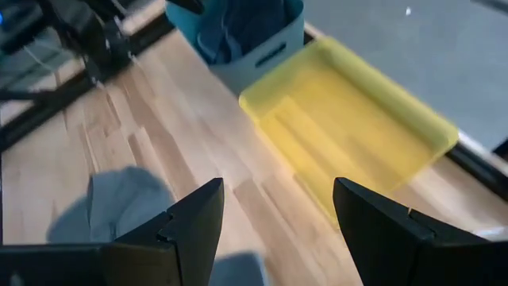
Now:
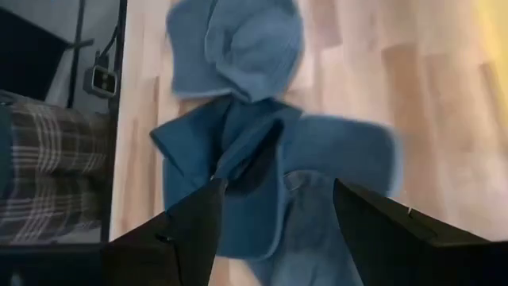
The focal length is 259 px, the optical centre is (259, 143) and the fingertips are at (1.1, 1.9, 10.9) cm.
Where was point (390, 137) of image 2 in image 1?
[255, 260]
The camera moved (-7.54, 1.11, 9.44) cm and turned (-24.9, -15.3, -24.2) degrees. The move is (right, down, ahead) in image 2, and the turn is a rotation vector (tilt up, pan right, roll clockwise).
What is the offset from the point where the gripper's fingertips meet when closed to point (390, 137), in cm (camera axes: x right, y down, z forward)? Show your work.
Match in image 1: (255, 260)
Lens distortion: small
Without the rotation = (255, 260) rotated by (24.9, 15.3, 24.2) degrees = (300, 147)
Parallax in x = 300 − 390 = -90 px
Pixels from centre = 300 − 259 = 41 px
Depth = (focal length × move right − pixels from centre × move ahead) ÷ parallax = (259 × (-7.54) − 41 × 9.44) ÷ (-90) = (-1952.86 − 387.04) ÷ (-90) = -2339.9 ÷ (-90) = 26.0 cm
Right of the camera = (x − centre x) × depth ÷ focal length = (390 − 259) × 26.0 ÷ 259 = 13.2 cm
Down from the camera = (y − centre y) × depth ÷ focal length = (137 − 143) × 26.0 ÷ 259 = -0.6 cm
Offset = (right, down, depth) − fingertips = (13.2, -0.6, 26.0) − (1.1, 1.9, 10.9) = (12.1, -2.5, 15.1) cm
Is that point where the fingertips would close? no
